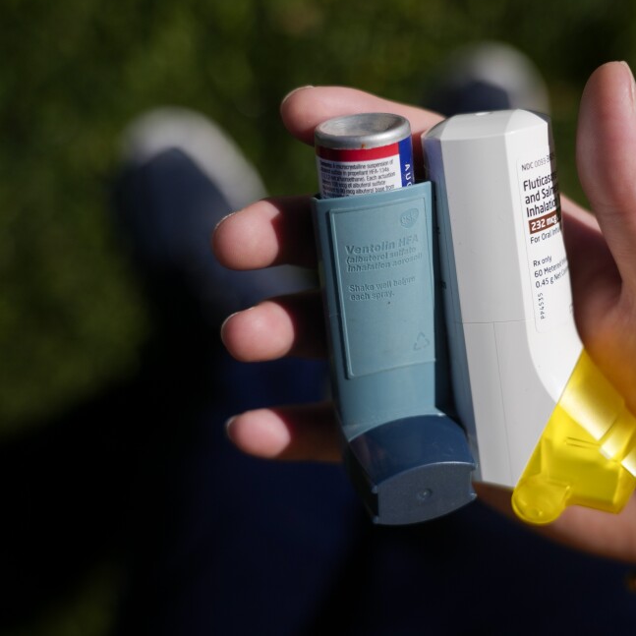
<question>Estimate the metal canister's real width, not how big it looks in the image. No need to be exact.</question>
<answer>That'd be about 2cm.</answer>
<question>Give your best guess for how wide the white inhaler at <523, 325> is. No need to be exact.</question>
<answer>Around 3cm, I'd say.</answer>
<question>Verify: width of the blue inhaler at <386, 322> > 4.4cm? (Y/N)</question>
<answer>N.</answer>
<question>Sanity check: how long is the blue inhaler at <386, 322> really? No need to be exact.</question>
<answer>It comes to about 9cm.</answer>
